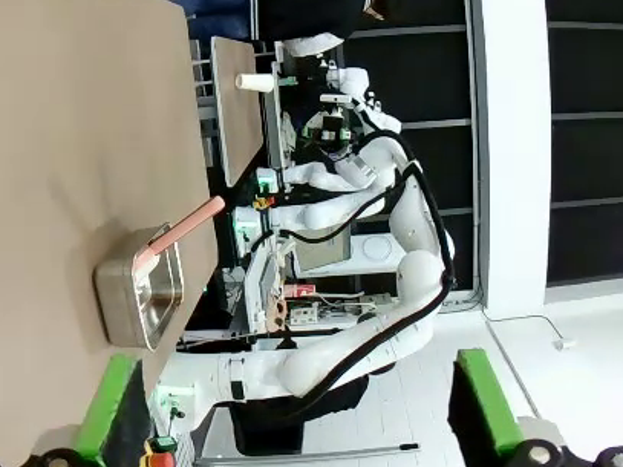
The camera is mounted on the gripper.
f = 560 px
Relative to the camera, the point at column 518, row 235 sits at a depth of 188.5 in.
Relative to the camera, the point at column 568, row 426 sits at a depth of 134.3 in.
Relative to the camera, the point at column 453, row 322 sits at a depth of 195.3 in.
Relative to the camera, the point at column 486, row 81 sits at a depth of 172.6 in.
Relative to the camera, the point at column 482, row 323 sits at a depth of 191.9 in.
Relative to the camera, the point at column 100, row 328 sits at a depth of 24.6 in.
